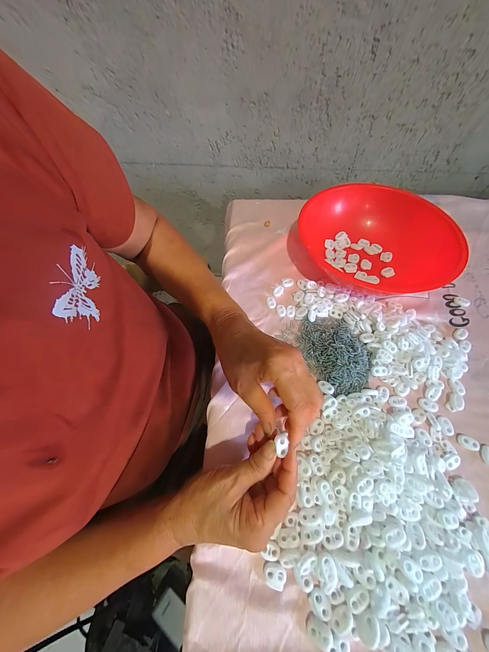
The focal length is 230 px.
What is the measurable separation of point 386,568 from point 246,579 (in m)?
0.14

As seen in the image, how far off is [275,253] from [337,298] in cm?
15.0

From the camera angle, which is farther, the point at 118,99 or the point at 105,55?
the point at 118,99

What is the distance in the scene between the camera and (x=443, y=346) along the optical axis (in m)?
0.33

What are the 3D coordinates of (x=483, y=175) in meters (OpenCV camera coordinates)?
(0.701, -0.442, 0.674)

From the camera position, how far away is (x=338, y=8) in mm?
441

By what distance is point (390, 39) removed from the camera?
473mm

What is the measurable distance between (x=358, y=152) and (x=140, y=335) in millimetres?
773

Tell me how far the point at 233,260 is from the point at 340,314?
0.21 m

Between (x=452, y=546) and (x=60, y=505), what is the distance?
14.40 inches

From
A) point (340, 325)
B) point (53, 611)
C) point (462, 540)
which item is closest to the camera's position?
point (53, 611)

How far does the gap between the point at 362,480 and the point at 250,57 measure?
793 mm

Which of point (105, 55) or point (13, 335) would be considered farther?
point (105, 55)

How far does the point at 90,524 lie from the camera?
0.781ft

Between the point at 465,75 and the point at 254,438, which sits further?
the point at 465,75

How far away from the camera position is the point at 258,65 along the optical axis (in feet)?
1.66

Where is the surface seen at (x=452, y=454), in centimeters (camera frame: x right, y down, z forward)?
(24.9, 15.4, 27.5)

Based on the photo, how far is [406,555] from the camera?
0.735 ft

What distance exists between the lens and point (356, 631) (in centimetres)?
20.9

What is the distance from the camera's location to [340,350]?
0.33m

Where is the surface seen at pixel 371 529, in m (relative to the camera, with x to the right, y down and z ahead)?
(0.131, 0.210, 0.237)

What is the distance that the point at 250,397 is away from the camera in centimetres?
23.1

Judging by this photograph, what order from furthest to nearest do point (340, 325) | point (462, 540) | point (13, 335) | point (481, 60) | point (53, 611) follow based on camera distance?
point (481, 60)
point (340, 325)
point (462, 540)
point (53, 611)
point (13, 335)
